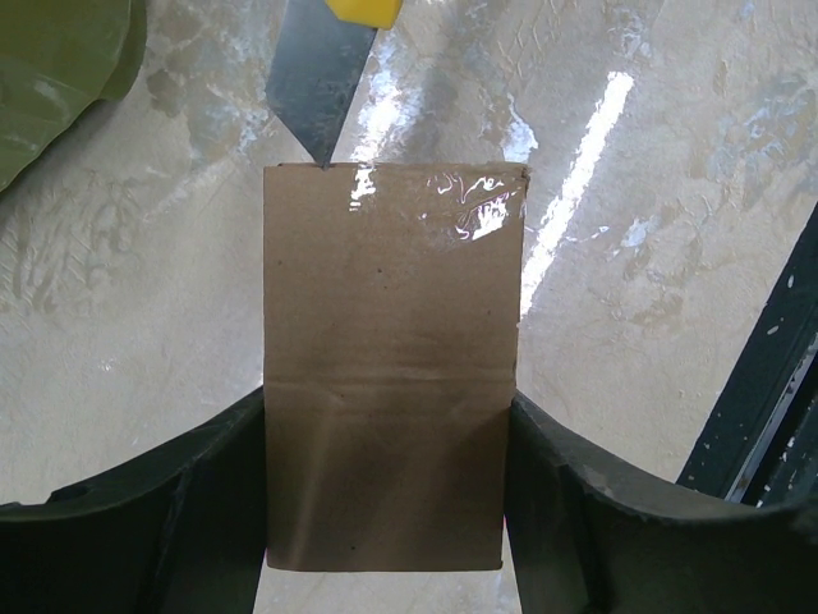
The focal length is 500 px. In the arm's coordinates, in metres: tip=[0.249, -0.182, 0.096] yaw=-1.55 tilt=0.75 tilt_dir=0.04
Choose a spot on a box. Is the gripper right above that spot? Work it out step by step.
Box: at (390, 333)
Spot straight below the gripper: (389, 393)
Error right in the image ≈ 0.001 m
Error up in the image ≈ 0.022 m
Image right, in the arm's axes = (cos(yaw), sin(yaw)) = (cos(-1.55), sin(-1.55)) = (0.021, -1.000)
Image up, in the arm's axes = (-sin(yaw), cos(yaw)) = (1.000, 0.021)
Move = error right * image right + error up * image up = 0.001 * (0.021, -1.000) + 0.022 * (1.000, 0.021) = (0.022, -0.001) m
New position = tip + move = (0.249, -0.182) + (0.022, -0.001) = (0.271, -0.183) m
Distance to move = sqrt(0.022^2 + (-0.001)^2) = 0.022 m
Lined up (within 0.02 m)? 0.022 >= 0.02, so no
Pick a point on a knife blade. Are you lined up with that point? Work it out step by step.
Knife blade: at (315, 90)
Spot straight below the gripper: (389, 393)
Error right in the image ≈ -0.013 m
Error up in the image ≈ 0.073 m
Image right, in the arm's axes = (cos(yaw), sin(yaw)) = (cos(-1.55), sin(-1.55)) = (0.021, -1.000)
Image up, in the arm's axes = (-sin(yaw), cos(yaw)) = (1.000, 0.021)
Move = error right * image right + error up * image up = -0.013 * (0.021, -1.000) + 0.073 * (1.000, 0.021) = (0.073, 0.015) m
New position = tip + move = (0.249, -0.182) + (0.073, 0.015) = (0.322, -0.167) m
Distance to move = sqrt(0.073^2 + 0.015^2) = 0.075 m
Lined up (within 0.02 m)? 0.075 >= 0.02, so no
